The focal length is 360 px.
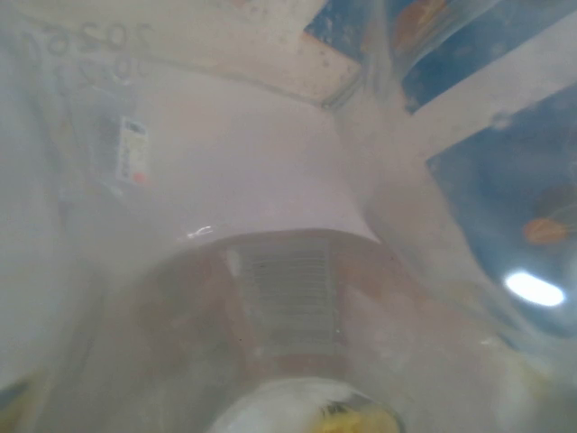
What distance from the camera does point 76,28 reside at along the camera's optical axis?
442 millimetres

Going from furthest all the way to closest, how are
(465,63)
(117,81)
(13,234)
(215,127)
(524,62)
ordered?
(465,63)
(524,62)
(215,127)
(117,81)
(13,234)

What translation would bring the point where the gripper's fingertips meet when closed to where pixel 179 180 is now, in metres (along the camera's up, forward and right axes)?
(0.079, 0.354, -0.139)

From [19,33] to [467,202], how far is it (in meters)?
0.759

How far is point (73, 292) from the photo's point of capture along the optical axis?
318mm

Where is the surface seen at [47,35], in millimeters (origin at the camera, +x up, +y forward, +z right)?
(209, 407, -280)

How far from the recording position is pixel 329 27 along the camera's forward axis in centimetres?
62.7

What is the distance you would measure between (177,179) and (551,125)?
64.1cm

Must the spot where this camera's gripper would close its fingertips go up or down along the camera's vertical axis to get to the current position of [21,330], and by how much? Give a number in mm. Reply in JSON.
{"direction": "down", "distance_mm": 57}

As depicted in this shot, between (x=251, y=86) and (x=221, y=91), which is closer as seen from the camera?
(x=221, y=91)

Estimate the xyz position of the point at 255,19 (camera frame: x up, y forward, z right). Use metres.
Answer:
(0.307, 0.551, -0.052)

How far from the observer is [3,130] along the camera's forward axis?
0.333 meters

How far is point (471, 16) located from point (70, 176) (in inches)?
29.75

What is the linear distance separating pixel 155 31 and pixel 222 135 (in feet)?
0.565

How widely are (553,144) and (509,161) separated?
70 millimetres

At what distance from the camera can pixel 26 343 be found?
0.922ft

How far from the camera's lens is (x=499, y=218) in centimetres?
68.2

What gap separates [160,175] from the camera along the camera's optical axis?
43.3 cm

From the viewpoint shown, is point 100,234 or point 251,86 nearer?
point 100,234

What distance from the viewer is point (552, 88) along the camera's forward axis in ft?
2.027

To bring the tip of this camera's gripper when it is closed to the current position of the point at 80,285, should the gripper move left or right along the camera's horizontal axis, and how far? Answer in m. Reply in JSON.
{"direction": "left", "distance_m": 0.194}

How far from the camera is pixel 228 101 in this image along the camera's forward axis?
0.590 meters

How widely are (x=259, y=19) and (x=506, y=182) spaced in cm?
53.6

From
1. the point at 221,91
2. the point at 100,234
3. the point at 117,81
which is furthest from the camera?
the point at 221,91

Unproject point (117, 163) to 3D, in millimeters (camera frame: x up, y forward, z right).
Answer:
(51, 347, -168)

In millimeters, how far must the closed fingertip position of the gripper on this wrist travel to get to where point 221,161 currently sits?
438

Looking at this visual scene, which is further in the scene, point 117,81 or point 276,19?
point 276,19
